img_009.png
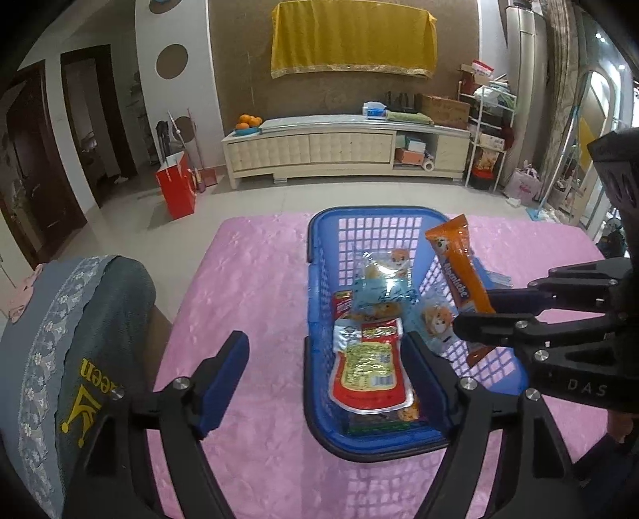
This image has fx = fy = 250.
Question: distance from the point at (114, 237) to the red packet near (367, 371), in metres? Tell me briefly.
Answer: Approximately 2.006 m.

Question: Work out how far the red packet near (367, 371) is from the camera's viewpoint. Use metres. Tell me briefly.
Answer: About 0.238 m.

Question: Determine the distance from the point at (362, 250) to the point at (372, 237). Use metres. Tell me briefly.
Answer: Best guess: 0.023 m.

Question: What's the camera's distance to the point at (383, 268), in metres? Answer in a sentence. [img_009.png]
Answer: I'd estimate 0.303 m.

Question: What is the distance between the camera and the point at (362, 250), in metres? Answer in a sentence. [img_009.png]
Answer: I'd estimate 0.330 m.

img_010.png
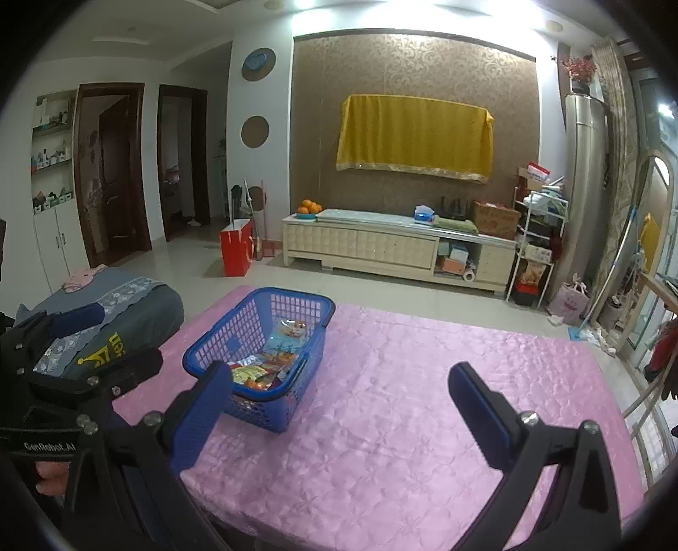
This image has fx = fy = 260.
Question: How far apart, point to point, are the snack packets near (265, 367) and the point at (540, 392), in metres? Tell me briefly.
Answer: Approximately 0.581 m.

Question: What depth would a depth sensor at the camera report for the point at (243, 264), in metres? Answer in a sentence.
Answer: The depth is 1.840 m.

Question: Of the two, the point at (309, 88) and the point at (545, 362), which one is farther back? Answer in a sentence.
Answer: The farther one is the point at (309, 88).

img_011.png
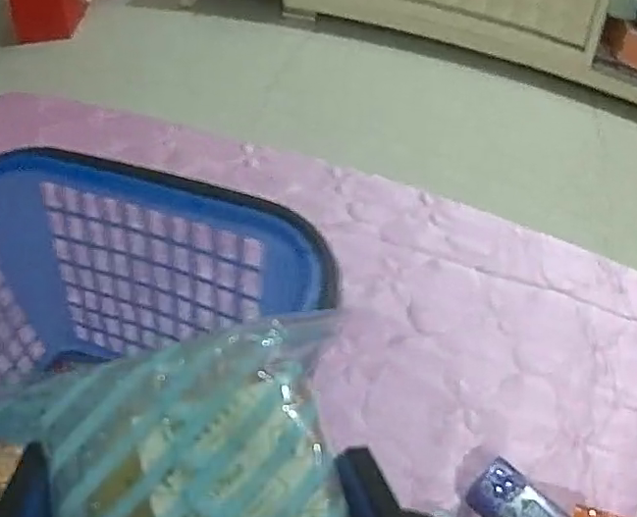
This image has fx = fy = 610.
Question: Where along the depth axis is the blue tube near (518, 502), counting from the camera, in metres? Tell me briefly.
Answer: Estimated at 0.268 m.

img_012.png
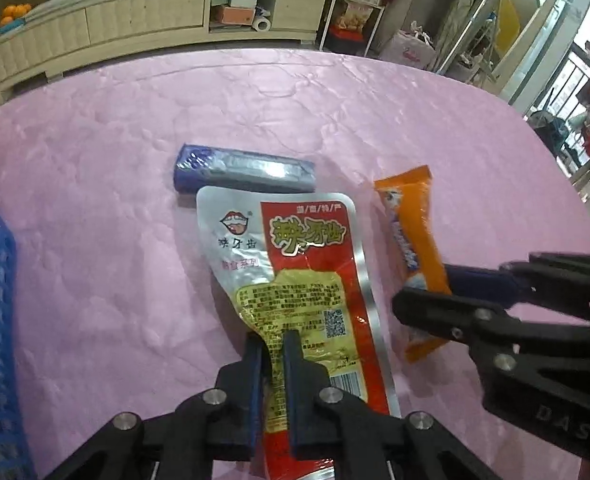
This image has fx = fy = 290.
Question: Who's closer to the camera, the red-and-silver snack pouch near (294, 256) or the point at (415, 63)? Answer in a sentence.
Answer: The closer one is the red-and-silver snack pouch near (294, 256).

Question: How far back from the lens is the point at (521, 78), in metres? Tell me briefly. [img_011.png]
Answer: 1.444 m from the camera.

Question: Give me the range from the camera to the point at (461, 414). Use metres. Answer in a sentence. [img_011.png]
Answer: The camera is 0.321 m from the point at (461, 414).

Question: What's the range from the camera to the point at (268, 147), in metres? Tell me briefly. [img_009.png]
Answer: About 1.423 m from the camera.

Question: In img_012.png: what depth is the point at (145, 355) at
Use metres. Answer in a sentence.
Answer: I'd estimate 0.113 m.

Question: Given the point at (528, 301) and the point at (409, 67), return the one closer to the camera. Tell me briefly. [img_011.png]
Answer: Should be the point at (528, 301).

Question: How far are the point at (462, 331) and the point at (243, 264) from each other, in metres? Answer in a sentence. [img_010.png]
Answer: That's roughly 1.634 m.

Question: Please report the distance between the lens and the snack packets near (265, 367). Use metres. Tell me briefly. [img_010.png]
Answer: Approximately 0.471 m.

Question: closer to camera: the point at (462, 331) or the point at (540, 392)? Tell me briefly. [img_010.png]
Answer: The point at (540, 392), by the look of it.

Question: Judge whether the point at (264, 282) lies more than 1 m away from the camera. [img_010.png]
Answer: Yes.

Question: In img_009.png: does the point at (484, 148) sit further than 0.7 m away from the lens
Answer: Yes.

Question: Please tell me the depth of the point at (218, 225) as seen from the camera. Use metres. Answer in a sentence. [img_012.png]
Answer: Its depth is about 0.130 m.

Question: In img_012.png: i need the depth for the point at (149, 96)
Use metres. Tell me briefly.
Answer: About 0.211 m from the camera.

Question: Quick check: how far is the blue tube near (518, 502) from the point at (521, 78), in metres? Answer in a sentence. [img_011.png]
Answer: I'd say 1.379 m.

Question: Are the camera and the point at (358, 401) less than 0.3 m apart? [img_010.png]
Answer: No.

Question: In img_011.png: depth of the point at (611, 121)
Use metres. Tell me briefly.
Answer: Roughly 1.375 m.

